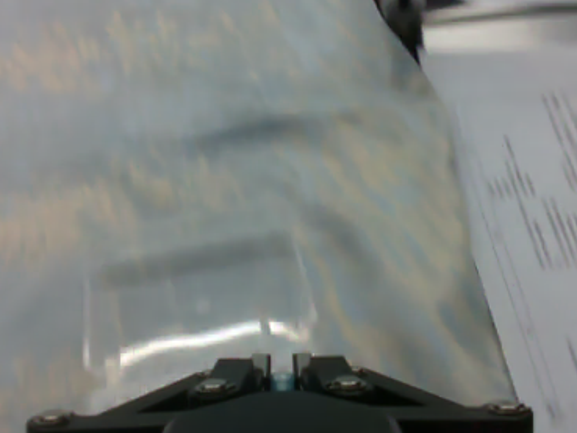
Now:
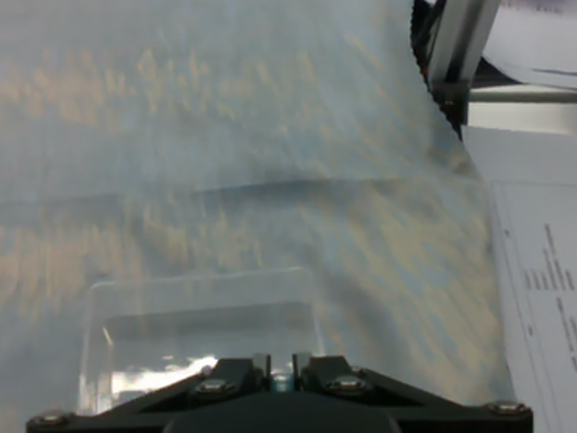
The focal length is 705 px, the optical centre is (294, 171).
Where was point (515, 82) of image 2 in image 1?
[468, 3]
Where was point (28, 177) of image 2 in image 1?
[18, 146]
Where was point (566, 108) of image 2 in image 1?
[521, 24]
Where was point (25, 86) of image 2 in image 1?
[4, 62]
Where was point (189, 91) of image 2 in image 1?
[160, 49]
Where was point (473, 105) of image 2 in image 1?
[427, 30]
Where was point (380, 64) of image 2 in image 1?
[339, 2]
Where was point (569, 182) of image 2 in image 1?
[526, 93]
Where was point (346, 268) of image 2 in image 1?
[321, 196]
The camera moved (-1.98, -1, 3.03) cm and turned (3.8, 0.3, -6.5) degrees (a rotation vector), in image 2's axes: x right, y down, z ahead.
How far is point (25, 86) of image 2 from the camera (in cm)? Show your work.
In image 1: (4, 62)
Lens distortion: small
Corrected for the turn = (4, 62) rotated by (-3.8, -0.3, 6.5) degrees = (14, 77)
Shift in x = 14 - 25 = -11 px
Pixels from centre = 14 - 294 = -280 px
Depth = (focal length · move right - pixels from centre · move ahead) / shift = (705 · (-1.98) - (-280) · 3.03) / (-11) = (-1395.9 - (-848.4)) / (-11) = -547.5 / (-11) = 49.8 cm
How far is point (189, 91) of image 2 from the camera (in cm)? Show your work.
In image 1: (160, 49)
Lens distortion: small
Corrected for the turn = (160, 49) rotated by (-3.8, -0.3, 6.5) degrees = (169, 82)
Shift in x = 169 - 189 = -20 px
Pixels from centre = 169 - 294 = -125 px
Depth = (focal length · move right - pixels from centre · move ahead) / shift = (705 · (-1.98) - (-125) · 3.03) / (-20) = (-1395.9 - (-378.75)) / (-20) = -1017.15 / (-20) = 50.9 cm
